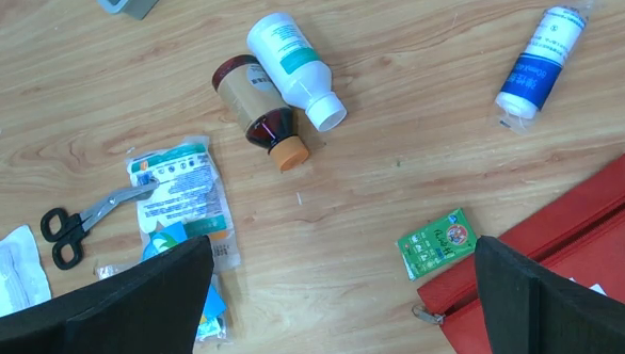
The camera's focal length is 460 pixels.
Prompt: Please verify whether the lens is less than 10 inches from the spot at pixel (519, 92).
Response: No.

Prompt: Along the viewing direction, how far away is the spot at pixel (426, 236)?
Response: About 13.7 inches from the camera.

Prompt: Give the depth of the spot at pixel (369, 101) relative to the camera.
Response: 15.4 inches.

Prompt: Find the distance between the spot at pixel (110, 344) and the spot at pixel (519, 92).
Response: approx 12.4 inches

Prompt: Figure out the depth difference between the spot at pixel (543, 256) and the closer spot at pixel (110, 344)
Response: 9.0 inches farther.

Prompt: If you measured from the camera, would the spot at pixel (148, 180) or the spot at pixel (379, 252) be closer?
Response: The spot at pixel (379, 252).

